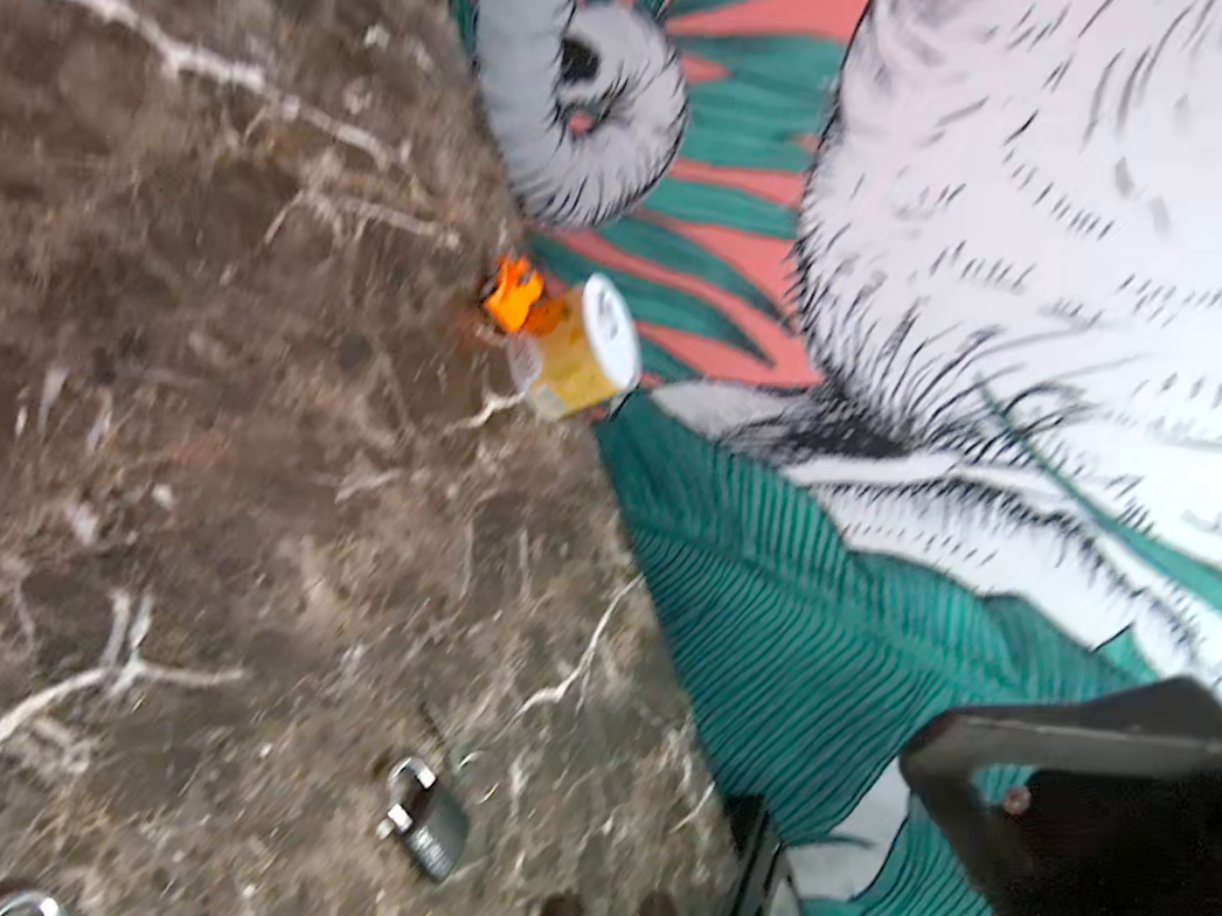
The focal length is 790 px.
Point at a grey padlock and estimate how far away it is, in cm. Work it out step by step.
Position in the image: (431, 824)
Edge pixels: (389, 773), (459, 860)
Span in the image = √((459 - 389)² + (860 - 773)²) = 112 px
Physical span ≈ 4.8 cm
Distance from the camera = focal length × physical span / span in the image = 790 × 4.8 / 112 = 33.9 cm
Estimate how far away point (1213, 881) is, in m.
0.166
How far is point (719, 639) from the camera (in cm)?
70.1
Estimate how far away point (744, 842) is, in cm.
66.4
